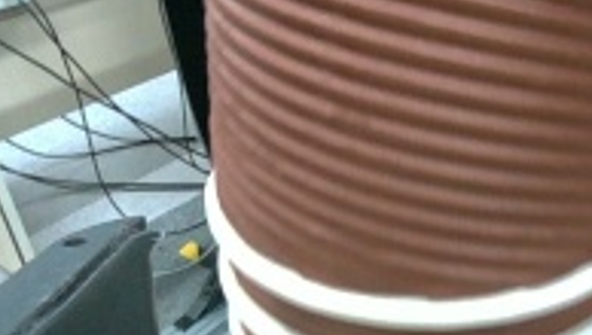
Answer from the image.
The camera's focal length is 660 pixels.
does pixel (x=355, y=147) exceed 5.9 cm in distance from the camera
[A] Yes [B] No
A
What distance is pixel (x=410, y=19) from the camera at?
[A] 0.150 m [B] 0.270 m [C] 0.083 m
C
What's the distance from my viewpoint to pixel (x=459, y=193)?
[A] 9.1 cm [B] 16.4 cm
A
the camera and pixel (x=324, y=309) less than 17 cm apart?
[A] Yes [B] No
A
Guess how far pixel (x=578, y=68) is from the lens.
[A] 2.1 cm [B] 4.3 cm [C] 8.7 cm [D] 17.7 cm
C
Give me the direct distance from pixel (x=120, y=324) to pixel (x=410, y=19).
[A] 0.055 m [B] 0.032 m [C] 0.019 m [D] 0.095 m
A
